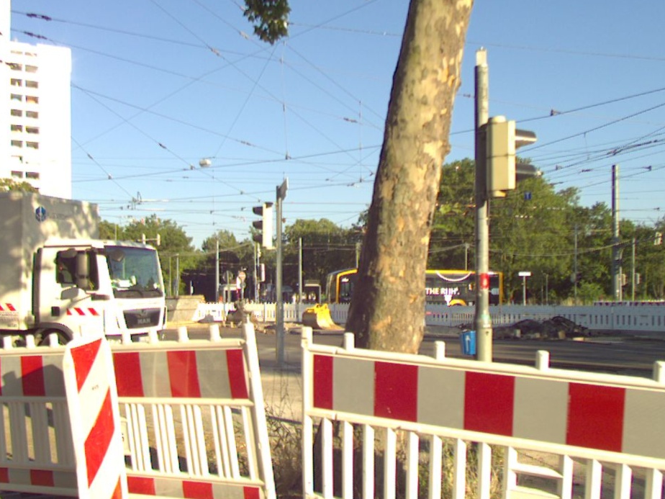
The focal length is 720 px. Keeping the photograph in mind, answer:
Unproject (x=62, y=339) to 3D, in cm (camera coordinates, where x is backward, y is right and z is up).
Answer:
(-1266, -496, -159)

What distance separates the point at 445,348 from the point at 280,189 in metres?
9.57

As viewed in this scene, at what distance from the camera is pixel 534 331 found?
26.3 meters

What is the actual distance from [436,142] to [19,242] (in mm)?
10634

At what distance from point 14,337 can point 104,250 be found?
2825 millimetres

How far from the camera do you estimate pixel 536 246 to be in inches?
3033

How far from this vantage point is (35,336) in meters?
13.4

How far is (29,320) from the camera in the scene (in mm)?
12855

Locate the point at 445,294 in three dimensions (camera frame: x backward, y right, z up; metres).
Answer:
(-49.71, 7.49, -2.99)

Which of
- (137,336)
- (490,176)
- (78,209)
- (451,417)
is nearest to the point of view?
(451,417)

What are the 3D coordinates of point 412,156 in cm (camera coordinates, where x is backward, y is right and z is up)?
(-417, 44, 50)

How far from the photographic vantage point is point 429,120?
13.8ft

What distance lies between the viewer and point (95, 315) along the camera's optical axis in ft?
41.0

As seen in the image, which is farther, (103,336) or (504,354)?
(504,354)

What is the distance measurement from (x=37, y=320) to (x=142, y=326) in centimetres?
195

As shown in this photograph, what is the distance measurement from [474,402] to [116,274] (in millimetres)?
6573

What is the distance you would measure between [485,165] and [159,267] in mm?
70335

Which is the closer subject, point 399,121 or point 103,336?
point 399,121

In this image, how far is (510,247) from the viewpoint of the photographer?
77.2 m

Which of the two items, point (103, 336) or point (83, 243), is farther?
point (83, 243)

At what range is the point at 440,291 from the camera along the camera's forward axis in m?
49.3

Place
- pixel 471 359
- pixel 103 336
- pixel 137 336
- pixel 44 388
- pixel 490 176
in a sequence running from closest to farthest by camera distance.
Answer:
pixel 44 388 → pixel 103 336 → pixel 137 336 → pixel 471 359 → pixel 490 176

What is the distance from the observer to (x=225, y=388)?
36.6 feet
